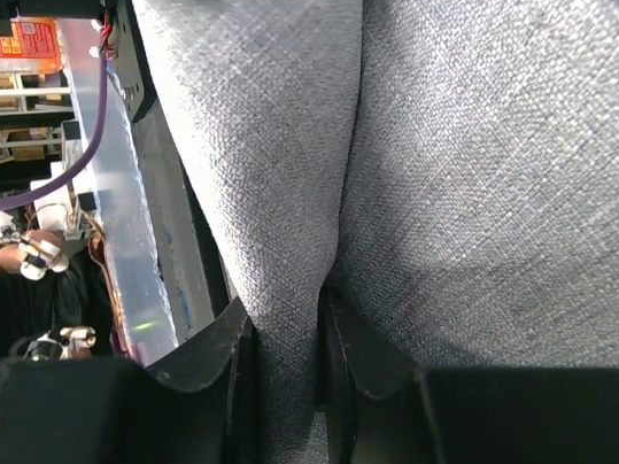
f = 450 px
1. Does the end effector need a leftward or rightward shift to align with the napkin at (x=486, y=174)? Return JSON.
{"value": "right"}
